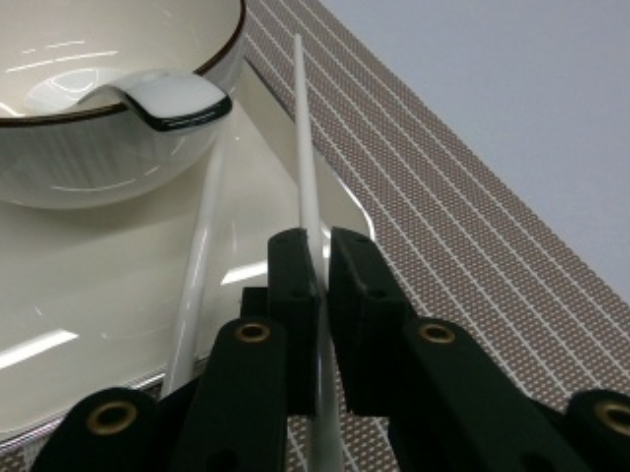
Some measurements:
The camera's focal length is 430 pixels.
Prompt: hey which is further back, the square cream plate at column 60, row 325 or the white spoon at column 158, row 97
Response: The square cream plate.

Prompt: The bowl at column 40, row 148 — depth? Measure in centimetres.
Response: 9.8 cm.

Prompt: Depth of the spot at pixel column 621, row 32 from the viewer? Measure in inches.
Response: 12.5 in.

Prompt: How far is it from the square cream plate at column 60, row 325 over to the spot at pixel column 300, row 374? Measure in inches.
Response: 3.7 in.

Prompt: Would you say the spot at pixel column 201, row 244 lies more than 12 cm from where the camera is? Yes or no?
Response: Yes.

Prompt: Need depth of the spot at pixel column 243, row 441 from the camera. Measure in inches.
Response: 2.0 in.

